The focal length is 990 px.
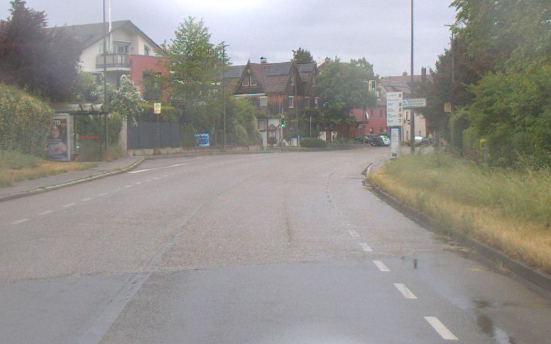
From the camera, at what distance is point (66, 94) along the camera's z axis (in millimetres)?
46565

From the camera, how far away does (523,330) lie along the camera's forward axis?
8.18 m

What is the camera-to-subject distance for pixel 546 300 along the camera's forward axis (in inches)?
388

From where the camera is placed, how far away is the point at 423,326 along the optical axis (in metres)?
8.33

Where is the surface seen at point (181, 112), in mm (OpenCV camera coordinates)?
(-6811, -4144, 71848)

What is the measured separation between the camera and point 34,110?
4061cm

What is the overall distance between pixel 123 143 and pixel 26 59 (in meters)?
14.9

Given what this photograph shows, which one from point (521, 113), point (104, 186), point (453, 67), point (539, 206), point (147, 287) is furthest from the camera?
point (453, 67)

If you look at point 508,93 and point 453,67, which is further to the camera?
point 453,67

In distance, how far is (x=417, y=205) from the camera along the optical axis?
20.4 metres

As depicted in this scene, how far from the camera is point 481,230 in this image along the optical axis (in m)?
14.1

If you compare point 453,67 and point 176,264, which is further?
point 453,67

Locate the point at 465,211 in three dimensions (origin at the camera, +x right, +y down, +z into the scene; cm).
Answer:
(318, 63, 1670)

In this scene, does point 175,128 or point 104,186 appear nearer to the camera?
point 104,186

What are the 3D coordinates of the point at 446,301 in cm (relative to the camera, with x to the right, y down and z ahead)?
(164, 118, 955)

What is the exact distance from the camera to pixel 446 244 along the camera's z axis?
14611mm

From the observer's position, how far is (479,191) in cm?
1882

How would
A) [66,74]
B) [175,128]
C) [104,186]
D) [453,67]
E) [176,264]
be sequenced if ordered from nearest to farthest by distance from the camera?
1. [176,264]
2. [104,186]
3. [66,74]
4. [453,67]
5. [175,128]

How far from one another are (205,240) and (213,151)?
2529 inches

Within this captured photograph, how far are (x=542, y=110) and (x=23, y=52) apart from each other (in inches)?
914

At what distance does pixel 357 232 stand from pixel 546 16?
1124cm

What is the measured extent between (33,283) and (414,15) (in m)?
33.0

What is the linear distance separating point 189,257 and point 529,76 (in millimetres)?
25526
